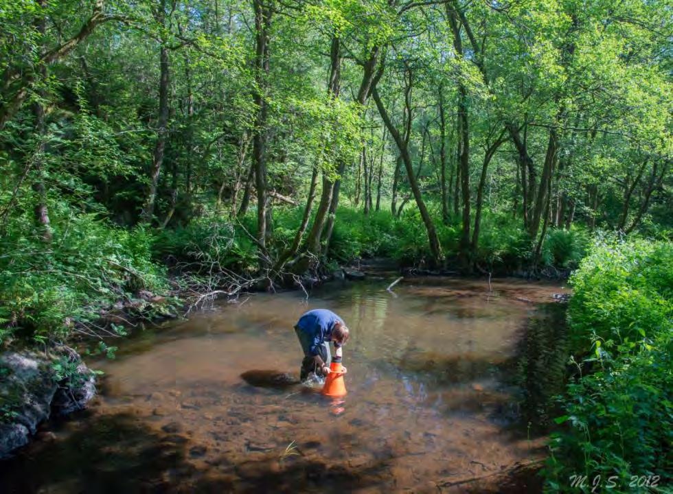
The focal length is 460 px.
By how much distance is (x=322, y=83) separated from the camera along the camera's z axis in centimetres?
2331

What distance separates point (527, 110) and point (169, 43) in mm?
10252

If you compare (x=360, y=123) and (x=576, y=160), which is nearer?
(x=360, y=123)

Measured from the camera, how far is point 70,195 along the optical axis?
7531 millimetres

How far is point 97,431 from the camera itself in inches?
218

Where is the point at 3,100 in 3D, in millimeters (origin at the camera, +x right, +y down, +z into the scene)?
(-4893, -2156, 6707)

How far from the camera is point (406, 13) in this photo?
13.6 m

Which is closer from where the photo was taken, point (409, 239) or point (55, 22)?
point (55, 22)

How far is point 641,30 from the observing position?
16.5m

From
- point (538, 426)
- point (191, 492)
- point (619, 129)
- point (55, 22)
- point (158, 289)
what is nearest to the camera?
point (191, 492)

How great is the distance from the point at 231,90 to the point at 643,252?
33.4ft

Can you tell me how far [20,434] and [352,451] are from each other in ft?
12.4

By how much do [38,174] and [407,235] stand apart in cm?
1420

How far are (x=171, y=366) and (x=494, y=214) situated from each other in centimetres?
2038

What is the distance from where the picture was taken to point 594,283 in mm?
7262

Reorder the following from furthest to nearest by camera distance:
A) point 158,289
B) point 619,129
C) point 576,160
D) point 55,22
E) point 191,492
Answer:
point 576,160, point 619,129, point 158,289, point 55,22, point 191,492

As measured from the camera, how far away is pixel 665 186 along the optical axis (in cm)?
2589

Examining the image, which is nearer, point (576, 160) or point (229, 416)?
point (229, 416)

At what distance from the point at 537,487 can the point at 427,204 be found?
25204 millimetres

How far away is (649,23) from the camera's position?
16094 millimetres

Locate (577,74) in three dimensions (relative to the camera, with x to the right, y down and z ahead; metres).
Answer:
(6.86, -4.91, 12.95)

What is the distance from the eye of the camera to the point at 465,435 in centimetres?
568

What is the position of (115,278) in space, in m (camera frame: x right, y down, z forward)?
(-3.83, 0.54, 7.89)
